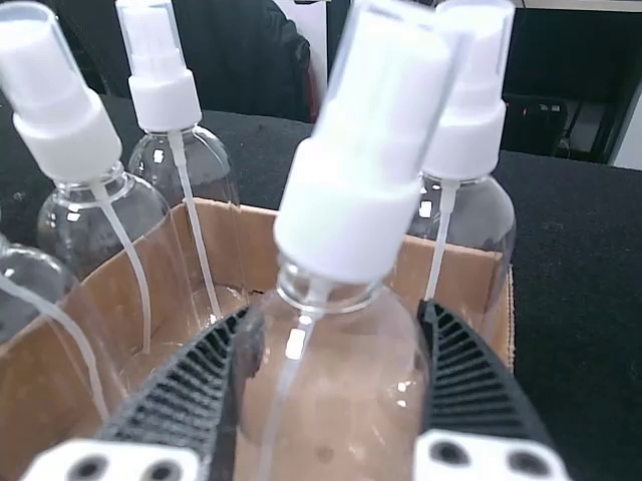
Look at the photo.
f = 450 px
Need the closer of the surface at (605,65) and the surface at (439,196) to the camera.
The surface at (439,196)
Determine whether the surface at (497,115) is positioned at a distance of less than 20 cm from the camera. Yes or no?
Yes
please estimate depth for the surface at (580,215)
28 cm
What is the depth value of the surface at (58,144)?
11 cm
